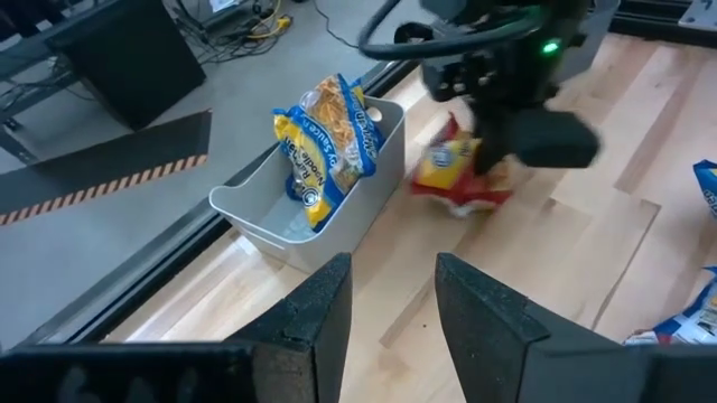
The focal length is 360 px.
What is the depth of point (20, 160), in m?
2.452
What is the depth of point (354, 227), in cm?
35.4
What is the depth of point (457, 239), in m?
0.373
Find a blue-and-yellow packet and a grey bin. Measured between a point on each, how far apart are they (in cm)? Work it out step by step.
Blue-and-yellow packet: at (329, 136), depth ≈ 36.4 cm
Grey bin: at (267, 216), depth ≈ 42.0 cm
Difference across the image ≈ 11.3 cm
Depth difference = 42.0 - 36.4 = 5.6 cm
Distance = √(difference across the image² + depth difference²) = √(11.3² + 5.6²) = 12.6 cm
